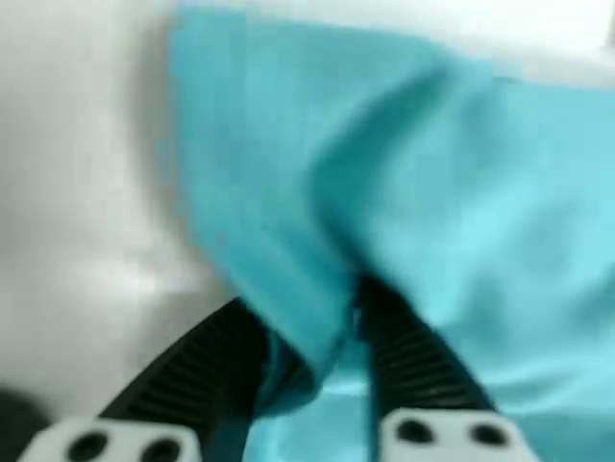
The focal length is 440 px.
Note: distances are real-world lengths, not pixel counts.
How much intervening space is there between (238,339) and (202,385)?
0.016 metres

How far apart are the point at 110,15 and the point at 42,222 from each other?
56 mm

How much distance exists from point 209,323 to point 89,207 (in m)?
0.043

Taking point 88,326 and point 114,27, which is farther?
point 88,326

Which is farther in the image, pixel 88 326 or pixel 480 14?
pixel 88 326

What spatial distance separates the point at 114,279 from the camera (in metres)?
0.126

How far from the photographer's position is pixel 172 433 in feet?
0.240

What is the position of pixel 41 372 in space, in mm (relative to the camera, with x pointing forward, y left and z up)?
(145, 84, -48)

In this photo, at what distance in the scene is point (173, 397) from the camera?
85 mm

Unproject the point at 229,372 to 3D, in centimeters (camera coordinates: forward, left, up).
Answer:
(9.3, 1.4, -3.1)

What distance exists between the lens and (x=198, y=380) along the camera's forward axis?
90 mm

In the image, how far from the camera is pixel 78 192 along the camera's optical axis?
0.108m

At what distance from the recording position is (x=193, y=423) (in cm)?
8.0

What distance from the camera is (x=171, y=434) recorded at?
0.239ft

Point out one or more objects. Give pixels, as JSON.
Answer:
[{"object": "teal shirt", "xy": [432, 192]}]

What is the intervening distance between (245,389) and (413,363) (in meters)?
0.039

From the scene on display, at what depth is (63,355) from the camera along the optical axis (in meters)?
0.141
